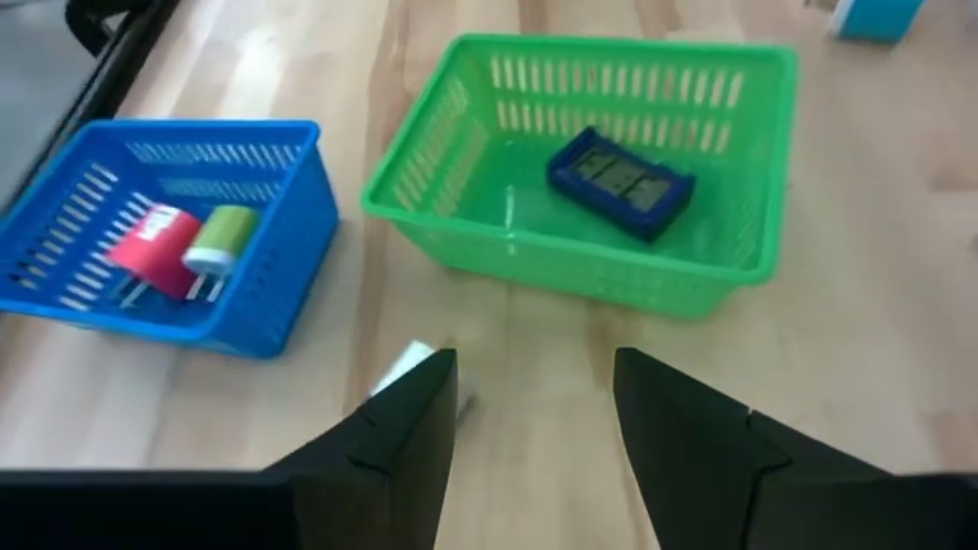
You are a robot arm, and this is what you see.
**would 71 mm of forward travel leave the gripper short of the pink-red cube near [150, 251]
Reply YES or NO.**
YES

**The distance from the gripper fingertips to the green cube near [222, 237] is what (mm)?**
195 mm

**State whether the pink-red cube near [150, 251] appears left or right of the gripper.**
Left

